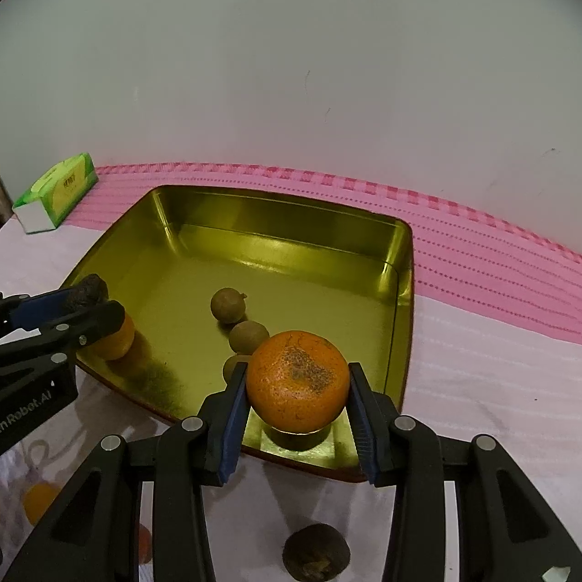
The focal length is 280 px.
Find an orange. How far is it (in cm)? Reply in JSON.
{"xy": [298, 376], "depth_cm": 9.4}
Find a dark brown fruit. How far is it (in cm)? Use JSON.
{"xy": [227, 302], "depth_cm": 18.0}
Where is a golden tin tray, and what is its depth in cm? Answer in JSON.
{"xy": [326, 269], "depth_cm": 22.7}
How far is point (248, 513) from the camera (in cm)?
11.8
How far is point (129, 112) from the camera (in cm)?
30.5
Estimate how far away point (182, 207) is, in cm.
24.6
